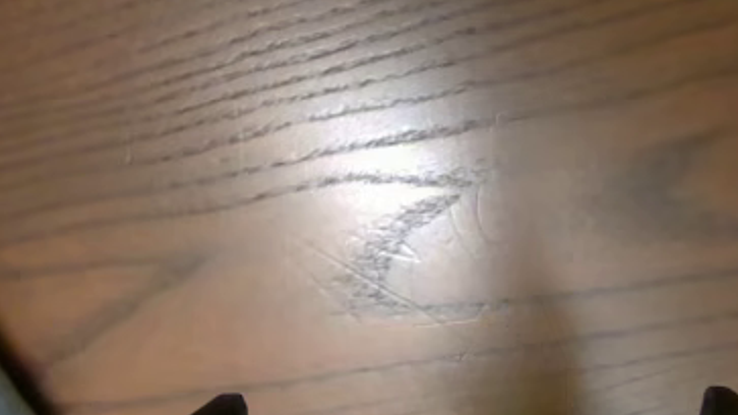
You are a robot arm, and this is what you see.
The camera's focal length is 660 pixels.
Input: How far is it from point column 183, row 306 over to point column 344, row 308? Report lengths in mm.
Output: 53 millimeters
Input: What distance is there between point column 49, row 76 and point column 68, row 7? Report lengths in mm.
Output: 21 millimeters
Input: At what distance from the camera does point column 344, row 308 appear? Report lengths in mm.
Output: 227 millimeters
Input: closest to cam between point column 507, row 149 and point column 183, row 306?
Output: Point column 507, row 149
